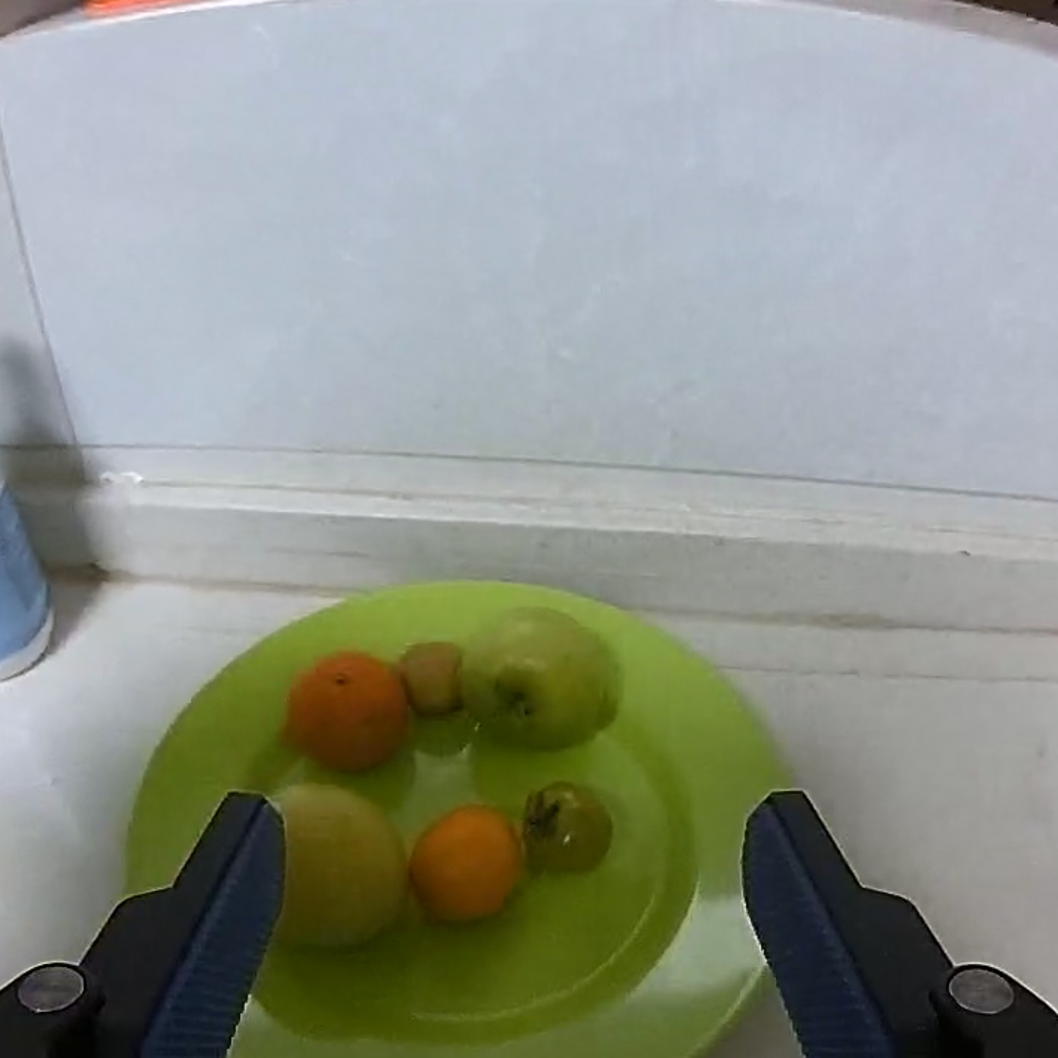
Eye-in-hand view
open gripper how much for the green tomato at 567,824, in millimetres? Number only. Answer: 29
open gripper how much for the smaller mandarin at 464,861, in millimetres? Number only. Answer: 36
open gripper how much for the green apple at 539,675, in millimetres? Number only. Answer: 56
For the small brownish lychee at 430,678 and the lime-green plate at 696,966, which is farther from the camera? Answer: small brownish lychee
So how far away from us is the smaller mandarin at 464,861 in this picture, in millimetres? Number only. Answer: 265
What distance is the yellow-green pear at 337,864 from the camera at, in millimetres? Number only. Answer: 250
